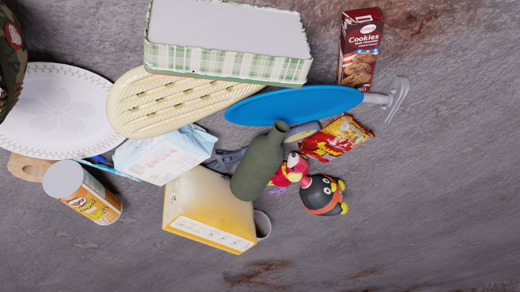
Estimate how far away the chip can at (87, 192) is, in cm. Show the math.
Opposite edges: (47, 169), (121, 213)
Actual span parallel to the image plane: about 18.0 cm
Apparent span = sqrt((121 - 47)^2 + (213 - 169)^2) = 86 px
Focal length: about 370 px
Depth = focal length * actual span / apparent span = 370 * 18.0 / 86 = 77.4 cm
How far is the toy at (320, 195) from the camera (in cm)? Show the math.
Opposite edges: (299, 188), (345, 188)
Actual span parallel to the image plane: about 10.8 cm
Apparent span = 345 - 299 = 46 px
Depth = focal length * actual span / apparent span = 370 * 10.8 / 46 = 86.9 cm
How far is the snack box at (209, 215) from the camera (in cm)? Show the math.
Opposite edges: (164, 192), (254, 223)
Actual span parallel to the image plane: about 20.0 cm
Apparent span = sqrt((254 - 164)^2 + (223 - 192)^2) = 95 px
Depth = focal length * actual span / apparent span = 370 * 20.0 / 95 = 77.9 cm
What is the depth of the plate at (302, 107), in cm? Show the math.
Opposite edges: (224, 114), (363, 97)
Actual span parallel to the image plane: about 22.9 cm
Apparent span = sqrt((363 - 224)^2 + (114 - 97)^2) = 140 px
Depth = focal length * actual span / apparent span = 370 * 22.9 / 140 = 60.5 cm
